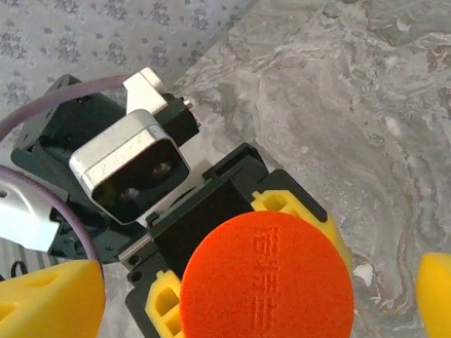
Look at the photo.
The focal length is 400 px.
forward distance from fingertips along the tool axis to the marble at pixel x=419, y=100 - 38.3 centimeters
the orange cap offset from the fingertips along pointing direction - 1.0 centimeters
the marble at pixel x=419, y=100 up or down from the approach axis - down
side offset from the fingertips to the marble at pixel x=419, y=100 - 20.1 centimeters to the right
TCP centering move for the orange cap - 0.3 centimeters to the right, 1.9 centimeters down
